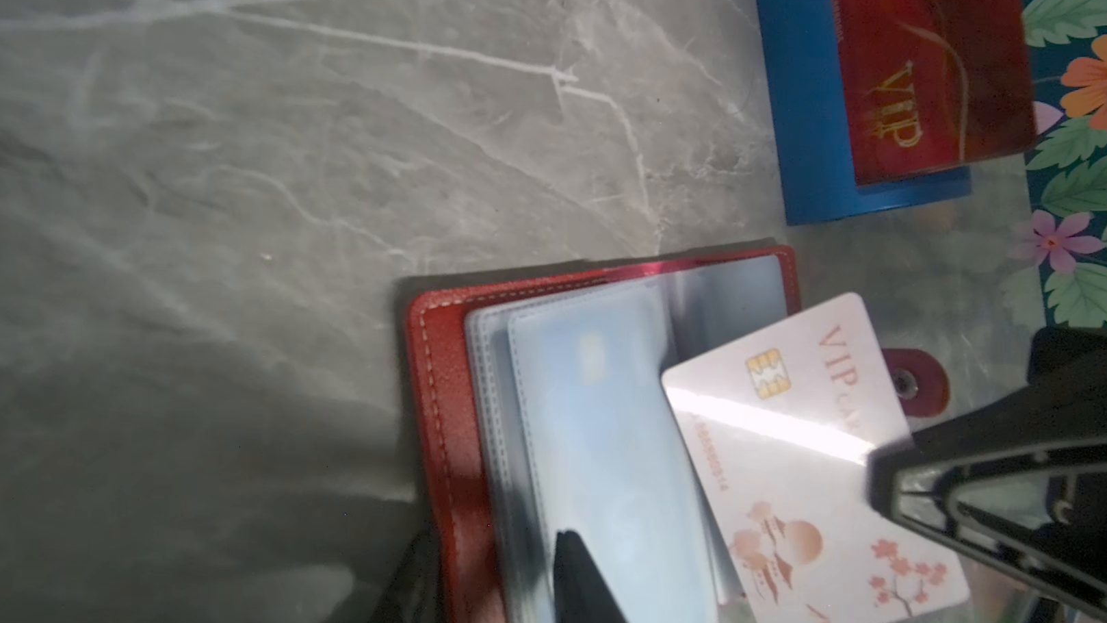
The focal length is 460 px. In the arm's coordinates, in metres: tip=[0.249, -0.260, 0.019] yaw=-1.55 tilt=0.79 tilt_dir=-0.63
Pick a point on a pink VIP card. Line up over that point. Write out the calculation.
Pink VIP card: at (787, 402)
Spot straight below the gripper: (490, 556)
Error right in the picture ≈ 0.077 m
Error up in the picture ≈ 0.027 m
Picture right, in the arm's axes = (cos(yaw), sin(yaw)) = (cos(-1.55), sin(-1.55)) = (0.021, -1.000)
Picture up, in the arm's axes = (-sin(yaw), cos(yaw)) = (1.000, 0.021)
Move = error right · picture right + error up · picture up = 0.077 · (0.021, -1.000) + 0.027 · (1.000, 0.021) = (0.029, -0.076) m
Goal = tip + move = (0.249, -0.260) + (0.029, -0.076) = (0.278, -0.336) m
Distance to move = √(0.029² + (-0.076)²) = 0.081 m
Lined up before moving (within 0.02 m)? 0.081 ≥ 0.02, so no
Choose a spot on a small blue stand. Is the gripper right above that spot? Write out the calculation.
Small blue stand: at (796, 20)
Spot straight below the gripper: (490, 556)
Error right in the picture ≈ 0.130 m
Error up in the picture ≈ 0.159 m
Picture right, in the arm's axes = (cos(yaw), sin(yaw)) = (cos(-1.55), sin(-1.55)) = (0.021, -1.000)
Picture up, in the arm's axes = (-sin(yaw), cos(yaw)) = (1.000, 0.021)
Move = error right · picture right + error up · picture up = 0.130 · (0.021, -1.000) + 0.159 · (1.000, 0.021) = (0.162, -0.127) m
Goal = tip + move = (0.249, -0.260) + (0.162, -0.127) = (0.411, -0.387) m
Distance to move = √(0.162² + (-0.127)²) = 0.206 m
Lined up (within 0.02 m)? 0.206 ≥ 0.02, so no
